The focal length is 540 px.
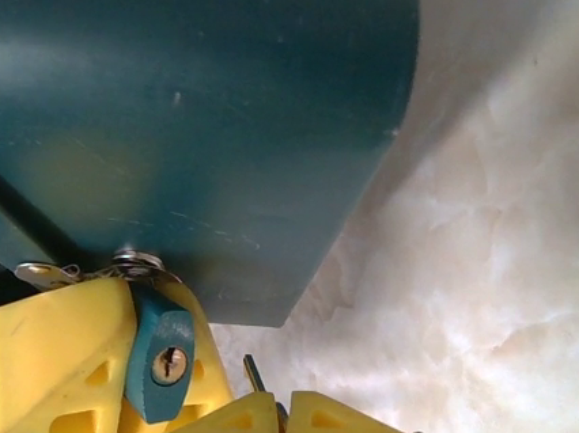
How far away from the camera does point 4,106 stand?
0.065 metres

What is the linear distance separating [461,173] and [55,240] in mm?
107

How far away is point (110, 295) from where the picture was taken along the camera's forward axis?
11.7 centimetres

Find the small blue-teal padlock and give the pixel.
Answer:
(159, 364)

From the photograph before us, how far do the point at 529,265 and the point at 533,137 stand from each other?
31mm

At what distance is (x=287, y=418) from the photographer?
0.080 m

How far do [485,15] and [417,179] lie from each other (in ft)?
0.175

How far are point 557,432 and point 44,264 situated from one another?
127mm

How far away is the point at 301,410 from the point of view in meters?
0.082

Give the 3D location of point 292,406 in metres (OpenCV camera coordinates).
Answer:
(0.001, 0.030, 0.084)

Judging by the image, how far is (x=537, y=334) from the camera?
0.131m

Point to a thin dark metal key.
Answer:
(252, 372)

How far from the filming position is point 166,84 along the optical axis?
6.4cm

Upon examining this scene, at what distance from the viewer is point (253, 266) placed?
12.6cm

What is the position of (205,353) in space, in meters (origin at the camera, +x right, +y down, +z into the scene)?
(-0.020, 0.033, 0.126)

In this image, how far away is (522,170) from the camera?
0.427ft

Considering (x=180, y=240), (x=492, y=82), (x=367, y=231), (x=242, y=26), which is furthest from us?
(x=367, y=231)

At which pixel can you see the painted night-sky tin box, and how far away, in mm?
(146, 79), 63 mm

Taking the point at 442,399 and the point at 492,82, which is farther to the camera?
the point at 442,399

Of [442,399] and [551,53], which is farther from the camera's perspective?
[442,399]
